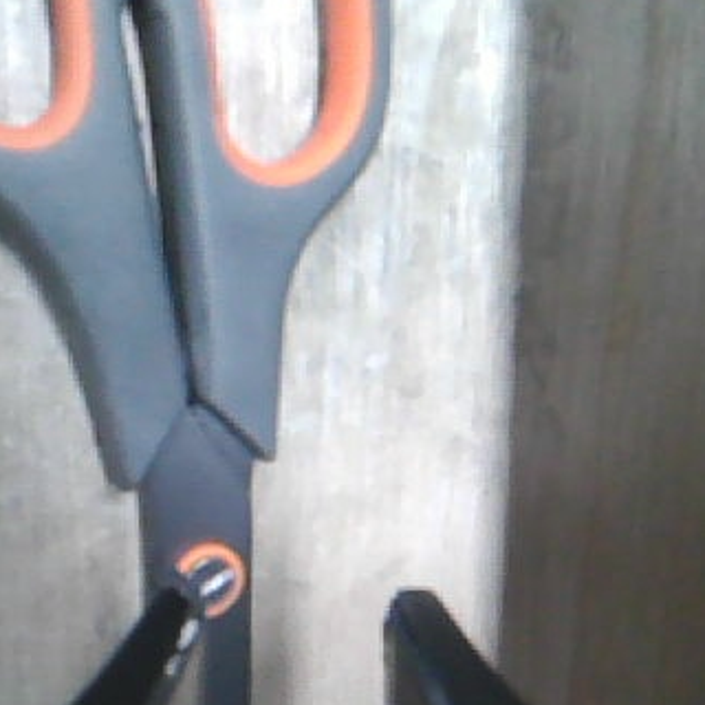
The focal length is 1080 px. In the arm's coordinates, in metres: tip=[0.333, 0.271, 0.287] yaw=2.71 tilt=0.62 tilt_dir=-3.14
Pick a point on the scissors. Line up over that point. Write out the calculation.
Scissors: at (159, 199)
Going straight down, the gripper lands at: (146, 566)
Offset right in the picture ~ 0.003 m
Offset up in the picture ~ 0.052 m
Picture right, in the arm's axes = (cos(yaw), sin(yaw)) = (cos(2.71), sin(2.71)) = (-0.908, 0.418)
Picture up, in the arm's axes = (-sin(yaw), cos(yaw)) = (-0.418, -0.908)
Move = offset right * picture right + offset up * picture up = 0.003 * (-0.908, 0.418) + 0.052 * (-0.418, -0.908) = (-0.024, -0.046) m
Target = tip + move = (0.333, 0.271) + (-0.024, -0.046) = (0.309, 0.225) m
Distance to move = sqrt((-0.024)**2 + (-0.046)**2) = 0.052 m
Lined up before the move (within 0.02 m)? 0.052 >= 0.02, so no
